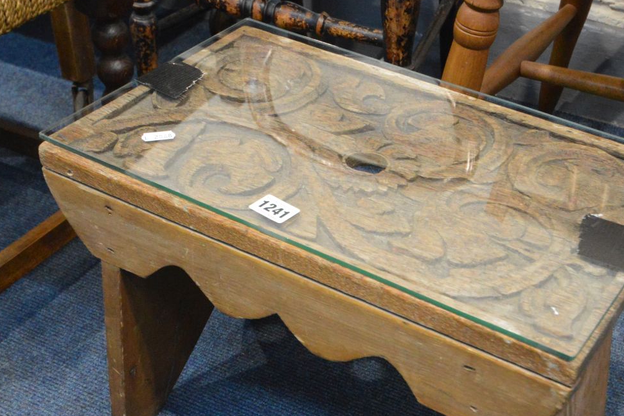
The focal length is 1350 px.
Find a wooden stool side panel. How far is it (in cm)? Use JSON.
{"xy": [314, 312], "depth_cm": 87.3}
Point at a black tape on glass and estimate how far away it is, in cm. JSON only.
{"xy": [617, 247], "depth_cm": 86.2}
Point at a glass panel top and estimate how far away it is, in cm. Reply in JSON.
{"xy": [401, 180], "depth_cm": 91.6}
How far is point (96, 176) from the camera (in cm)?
91.1
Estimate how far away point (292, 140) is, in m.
0.946
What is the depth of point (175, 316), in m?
1.061
